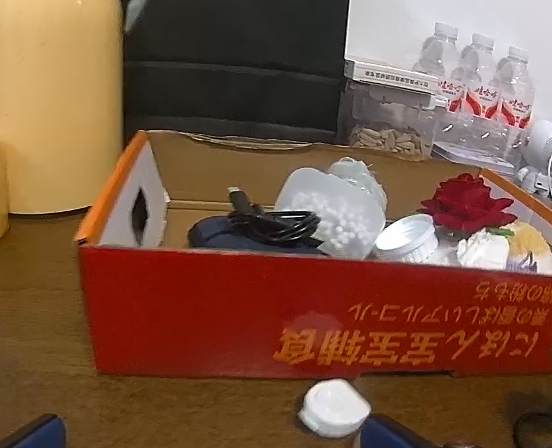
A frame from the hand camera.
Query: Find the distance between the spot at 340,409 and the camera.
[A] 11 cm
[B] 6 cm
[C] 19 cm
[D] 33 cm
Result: C
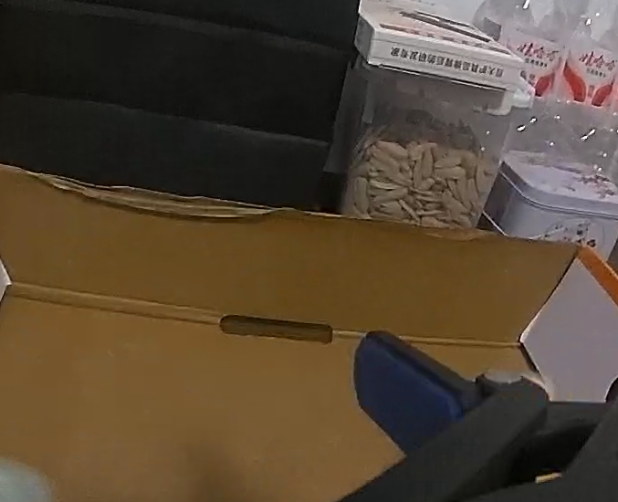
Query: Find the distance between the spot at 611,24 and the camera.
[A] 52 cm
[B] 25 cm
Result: A
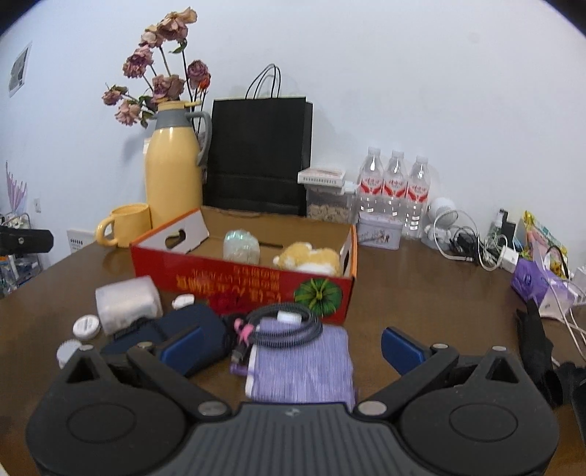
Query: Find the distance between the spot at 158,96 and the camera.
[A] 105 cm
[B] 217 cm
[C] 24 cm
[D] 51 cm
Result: D
